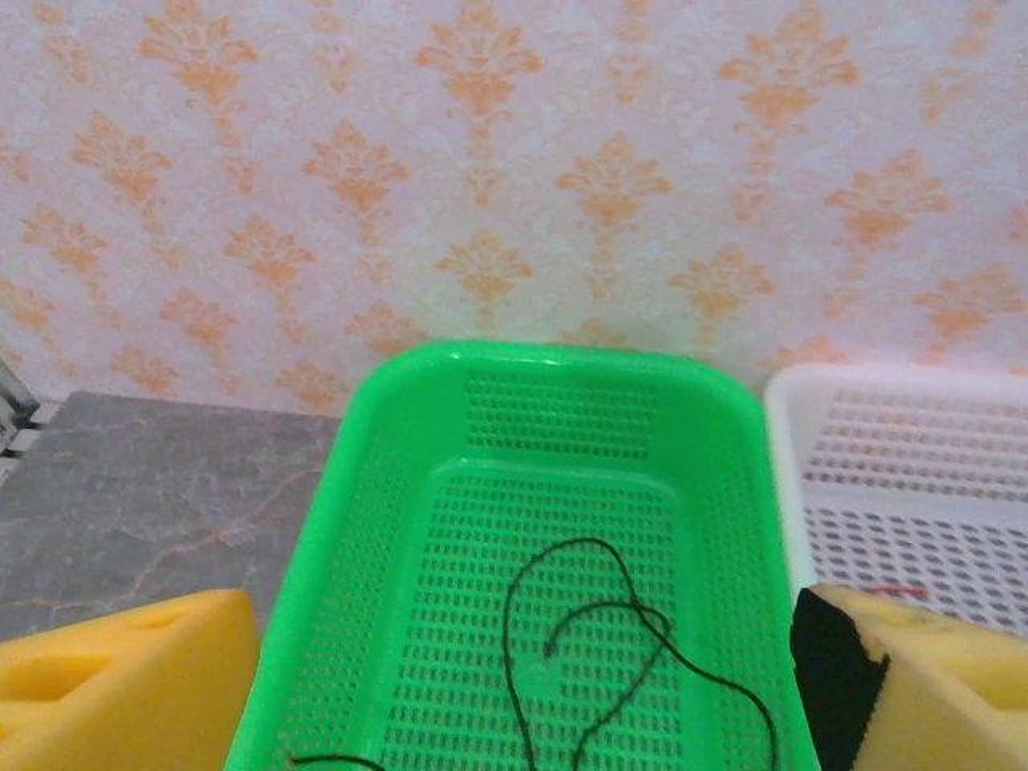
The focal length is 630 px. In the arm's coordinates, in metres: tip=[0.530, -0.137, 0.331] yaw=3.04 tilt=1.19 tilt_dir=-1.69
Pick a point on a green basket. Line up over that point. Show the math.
Green basket: pixel (346, 532)
Going straight down, the gripper lands: below the image
Error right in the image: about -0.090 m
Error up in the image: about 0.143 m
Image right, in the arm's axes = (cos(yaw), sin(yaw)) = (cos(3.04), sin(3.04)) = (-0.995, 0.101)
Image up, in the arm's axes = (-sin(yaw), cos(yaw)) = (-0.101, -0.995)
Move = error right * image right + error up * image up = -0.090 * (-0.995, 0.101) + 0.143 * (-0.101, -0.995) = (0.075, -0.151) m
Target = tip + move = (0.530, -0.137) + (0.075, -0.151) = (0.605, -0.288) m
Length of the move = sqrt(0.075^2 + (-0.151)^2) = 0.169 m
Lined up already (within 0.02 m)? 0.169 >= 0.02, so no
